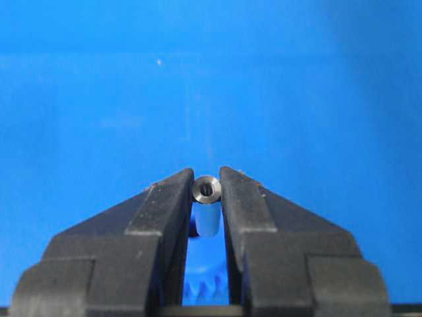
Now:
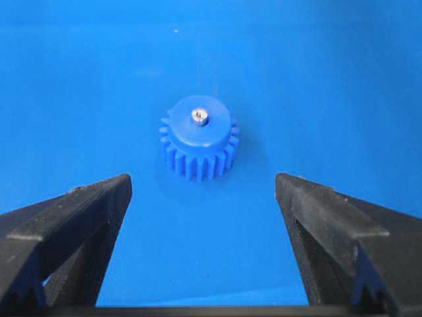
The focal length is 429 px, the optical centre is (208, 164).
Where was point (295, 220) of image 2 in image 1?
on the gripper
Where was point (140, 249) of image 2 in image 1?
out of view
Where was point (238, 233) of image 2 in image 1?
out of view
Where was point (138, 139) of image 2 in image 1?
hidden
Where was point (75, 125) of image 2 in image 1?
[25, 205]
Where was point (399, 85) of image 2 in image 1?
out of view
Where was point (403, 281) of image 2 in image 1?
on the gripper
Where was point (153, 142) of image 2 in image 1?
hidden
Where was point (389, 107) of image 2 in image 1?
out of view
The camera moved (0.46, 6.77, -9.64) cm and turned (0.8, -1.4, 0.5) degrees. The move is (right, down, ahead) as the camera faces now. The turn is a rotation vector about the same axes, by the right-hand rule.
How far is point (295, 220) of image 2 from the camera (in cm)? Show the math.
Same point in image 1: it moves with the camera, so can't triangulate
Depth by eye ≈ 13.8 cm
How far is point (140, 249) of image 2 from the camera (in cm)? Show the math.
Same point in image 1: out of view, so can't triangulate
Depth by eye ≈ 33.1 cm
